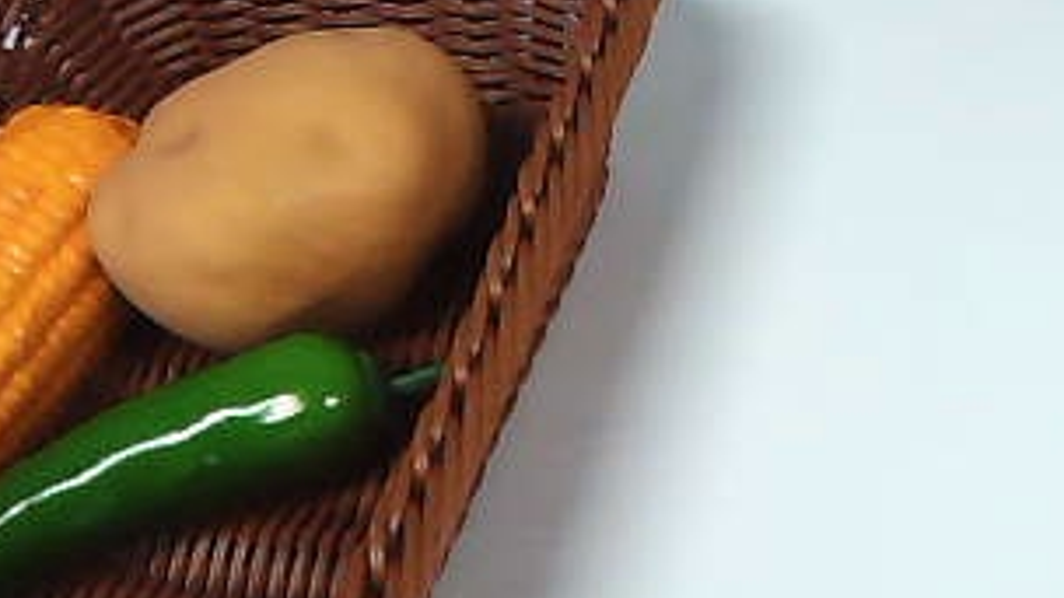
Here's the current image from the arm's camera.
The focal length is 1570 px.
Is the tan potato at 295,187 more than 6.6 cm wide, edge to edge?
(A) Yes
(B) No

(A)

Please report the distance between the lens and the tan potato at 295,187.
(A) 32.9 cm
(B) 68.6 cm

(A)

